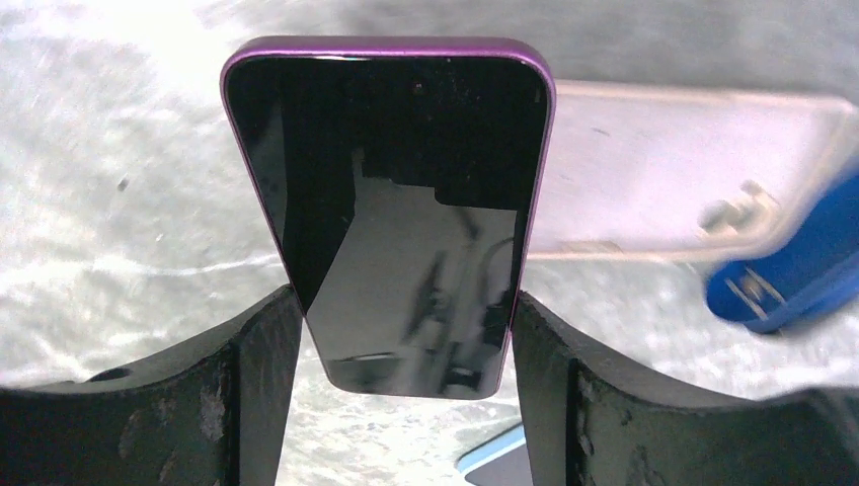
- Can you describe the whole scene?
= A gripper with two dark jaws holds a phone with a purple edge and a shiny black screen above a grey, marble-patterned surface. Behind it lie a pale pink tray-like item and a blue object on the right. Part of a dark item with a light blue edge shows at the bottom.
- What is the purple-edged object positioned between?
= It is held between the two dark jaws of the gripper.
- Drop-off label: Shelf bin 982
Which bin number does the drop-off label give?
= Bin 982
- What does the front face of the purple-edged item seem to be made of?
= It seems to be made of glossy, reflective glass.
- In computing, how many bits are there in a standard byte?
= A standard byte has eight bits.
